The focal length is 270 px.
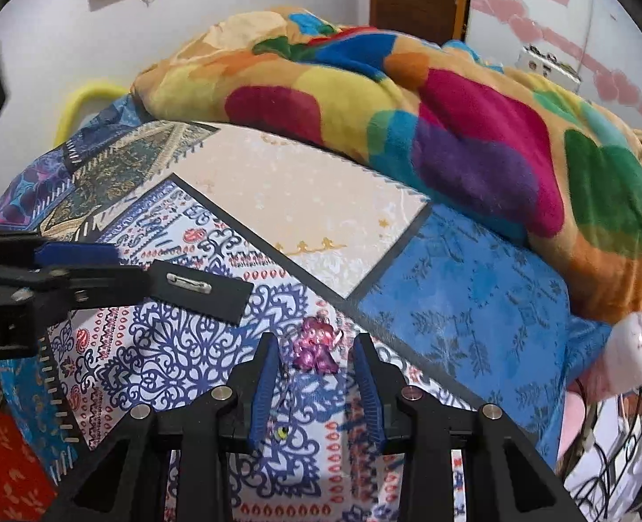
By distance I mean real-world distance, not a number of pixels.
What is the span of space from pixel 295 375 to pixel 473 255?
5.14 inches

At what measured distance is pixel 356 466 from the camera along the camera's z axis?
93 mm

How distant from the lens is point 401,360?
0.399ft

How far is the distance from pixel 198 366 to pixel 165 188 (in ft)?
0.530

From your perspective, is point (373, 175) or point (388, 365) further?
point (373, 175)

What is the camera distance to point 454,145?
205mm

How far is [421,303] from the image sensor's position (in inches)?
5.48

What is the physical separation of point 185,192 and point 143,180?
0.231 ft

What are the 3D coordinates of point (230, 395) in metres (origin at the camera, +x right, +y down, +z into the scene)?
(-0.028, 0.041, 0.074)

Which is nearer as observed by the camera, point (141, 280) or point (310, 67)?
point (141, 280)

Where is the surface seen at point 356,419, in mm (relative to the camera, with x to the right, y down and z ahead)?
(16, 70, 106)

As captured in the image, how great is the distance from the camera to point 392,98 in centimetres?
23.6

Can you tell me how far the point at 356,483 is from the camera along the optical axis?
0.088 meters

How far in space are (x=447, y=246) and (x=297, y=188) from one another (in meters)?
0.112

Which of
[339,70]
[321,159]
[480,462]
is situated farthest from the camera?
[339,70]

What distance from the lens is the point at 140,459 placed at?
43 mm

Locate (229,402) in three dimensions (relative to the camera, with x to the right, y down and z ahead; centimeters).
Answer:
(-2.7, 4.2, 7.1)

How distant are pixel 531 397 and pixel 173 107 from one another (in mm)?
528

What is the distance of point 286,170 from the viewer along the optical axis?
20.5cm

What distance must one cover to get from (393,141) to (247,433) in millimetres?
248

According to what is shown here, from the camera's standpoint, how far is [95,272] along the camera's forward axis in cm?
8.4

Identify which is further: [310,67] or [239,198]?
[310,67]

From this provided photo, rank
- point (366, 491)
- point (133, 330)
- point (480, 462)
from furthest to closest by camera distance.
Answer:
1. point (133, 330)
2. point (366, 491)
3. point (480, 462)
